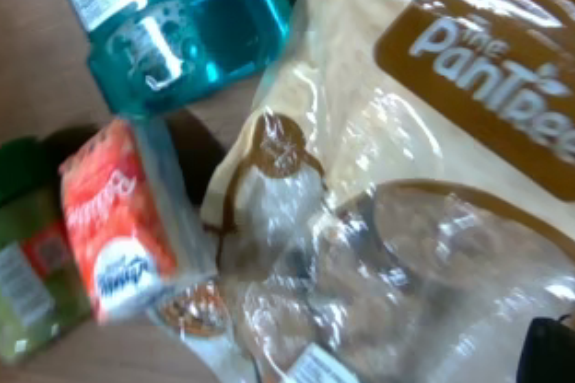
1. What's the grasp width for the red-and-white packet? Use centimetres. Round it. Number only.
5
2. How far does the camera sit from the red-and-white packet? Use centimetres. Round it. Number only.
22
